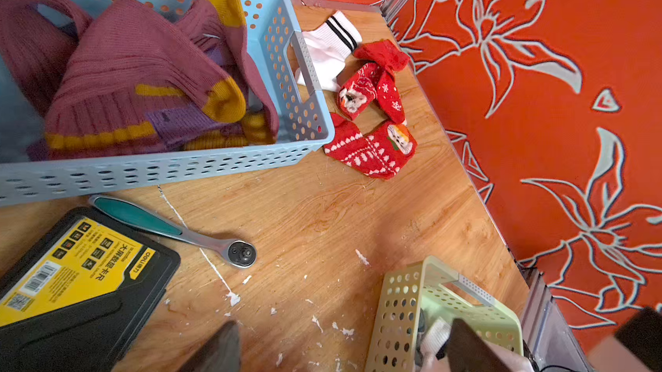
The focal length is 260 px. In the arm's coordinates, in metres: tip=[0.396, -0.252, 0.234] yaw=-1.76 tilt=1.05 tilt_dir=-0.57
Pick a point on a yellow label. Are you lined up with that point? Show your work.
Yellow label: pixel (79, 272)
Spot straight below the gripper: (224, 329)
Gap right in the picture ≈ -0.114 m
Gap up in the picture ≈ 0.036 m
Picture right, in the arm's axes = (cos(yaw), sin(yaw)) = (cos(-1.76), sin(-1.76)) = (-0.188, -0.982)
Picture up, in the arm's axes = (-sin(yaw), cos(yaw)) = (0.982, -0.188)
Move = gap right * picture right + gap up * picture up = -0.114 * (-0.188, -0.982) + 0.036 * (0.982, -0.188) = (0.057, 0.105) m
Target = tip + move = (0.396, -0.252) + (0.057, 0.105) = (0.453, -0.147) m
Length of the move = sqrt(0.057^2 + 0.105^2) = 0.119 m
Lined up (within 0.02 m)? 0.119 >= 0.02, so no
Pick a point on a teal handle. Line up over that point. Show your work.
Teal handle: pixel (129, 213)
Spot straight below the gripper: (224, 329)
Gap right in the picture ≈ -0.100 m
Gap up in the picture ≈ 0.086 m
Picture right, in the arm's axes = (cos(yaw), sin(yaw)) = (cos(-1.76), sin(-1.76)) = (-0.188, -0.982)
Picture up, in the arm's axes = (-sin(yaw), cos(yaw)) = (0.982, -0.188)
Move = gap right * picture right + gap up * picture up = -0.100 * (-0.188, -0.982) + 0.086 * (0.982, -0.188) = (0.103, 0.082) m
Target = tip + move = (0.396, -0.252) + (0.103, 0.082) = (0.499, -0.170) m
Length of the move = sqrt(0.103^2 + 0.082^2) = 0.132 m
Already lined up (within 0.02 m)? 0.132 >= 0.02, so no
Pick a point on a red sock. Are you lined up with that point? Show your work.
Red sock: pixel (378, 153)
Spot straight below the gripper: (224, 329)
Gap right in the picture ≈ 0.192 m
Gap up in the picture ≈ 0.243 m
Picture right, in the arm's axes = (cos(yaw), sin(yaw)) = (cos(-1.76), sin(-1.76)) = (-0.188, -0.982)
Picture up, in the arm's axes = (-sin(yaw), cos(yaw)) = (0.982, -0.188)
Move = gap right * picture right + gap up * picture up = 0.192 * (-0.188, -0.982) + 0.243 * (0.982, -0.188) = (0.203, -0.234) m
Target = tip + move = (0.396, -0.252) + (0.203, -0.234) = (0.599, -0.486) m
Length of the move = sqrt(0.203^2 + (-0.234)^2) = 0.310 m
Lined up (within 0.02 m)? 0.310 >= 0.02, so no
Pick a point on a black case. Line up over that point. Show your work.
Black case: pixel (38, 364)
Spot straight below the gripper: (224, 329)
Gap right in the picture ≈ -0.117 m
Gap up in the picture ≈ -0.018 m
Picture right, in the arm's axes = (cos(yaw), sin(yaw)) = (cos(-1.76), sin(-1.76)) = (-0.188, -0.982)
Picture up, in the arm's axes = (-sin(yaw), cos(yaw)) = (0.982, -0.188)
Move = gap right * picture right + gap up * picture up = -0.117 * (-0.188, -0.982) + (-0.018) * (0.982, -0.188) = (0.004, 0.118) m
Target = tip + move = (0.396, -0.252) + (0.004, 0.118) = (0.400, -0.134) m
Length of the move = sqrt(0.004^2 + 0.118^2) = 0.118 m
Already lined up (within 0.02 m)? 0.118 >= 0.02, so no
